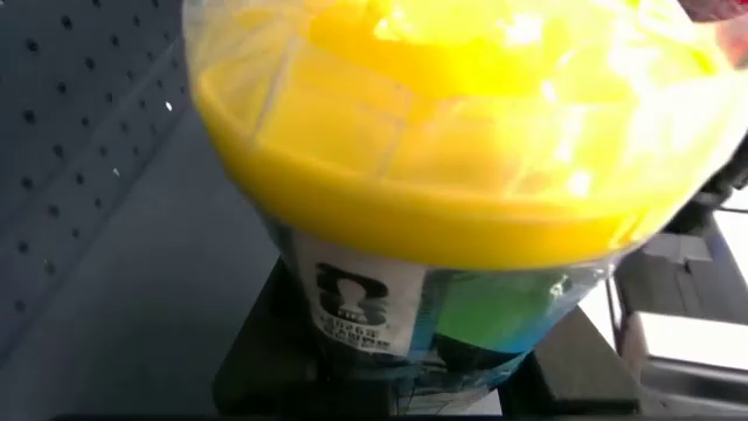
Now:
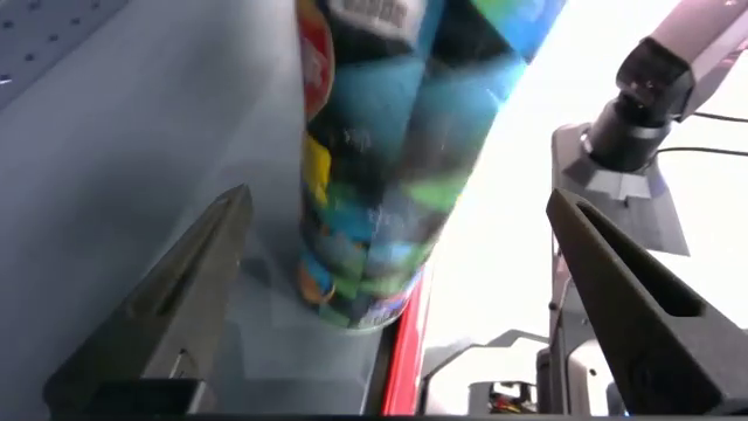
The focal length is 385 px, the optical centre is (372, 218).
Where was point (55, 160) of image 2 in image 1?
[139, 334]
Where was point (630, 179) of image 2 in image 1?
[688, 242]
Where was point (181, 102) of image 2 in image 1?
[258, 242]
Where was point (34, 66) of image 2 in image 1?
[104, 215]
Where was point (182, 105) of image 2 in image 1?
[261, 246]
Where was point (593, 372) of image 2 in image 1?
out of view
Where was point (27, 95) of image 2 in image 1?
[99, 250]
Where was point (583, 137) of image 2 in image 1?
hidden
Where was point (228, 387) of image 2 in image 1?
out of view
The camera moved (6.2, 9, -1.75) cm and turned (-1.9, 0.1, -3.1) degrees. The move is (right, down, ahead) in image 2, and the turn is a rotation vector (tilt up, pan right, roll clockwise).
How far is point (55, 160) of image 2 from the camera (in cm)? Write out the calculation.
Match in image 1: (139, 334)
Lens distortion: small
Corrected for the turn = (139, 334) rotated by (1.9, -0.1, 3.1) degrees = (135, 308)
Disparity in y = 308 - 160 = 148 px
Pixels from centre = 308 - 218 = 90 px
Depth = (focal length * move down - pixels from centre * move ahead) / disparity = (385 * 9 - 90 * (-1.75)) / 148 = (3465 - (-157.5)) / 148 = 3622.5 / 148 = 24.5 cm
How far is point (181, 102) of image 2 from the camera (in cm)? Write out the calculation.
Match in image 1: (258, 242)
Lens distortion: small
Corrected for the turn = (258, 242) rotated by (1.9, -0.1, 3.1) degrees = (257, 223)
Disparity in y = 223 - 102 = 121 px
Pixels from centre = 223 - 218 = 5 px
Depth = (focal length * move down - pixels from centre * move ahead) / disparity = (385 * 9 - 5 * (-1.75)) / 121 = (3465 - (-8.75)) / 121 = 3473.75 / 121 = 28.7 cm
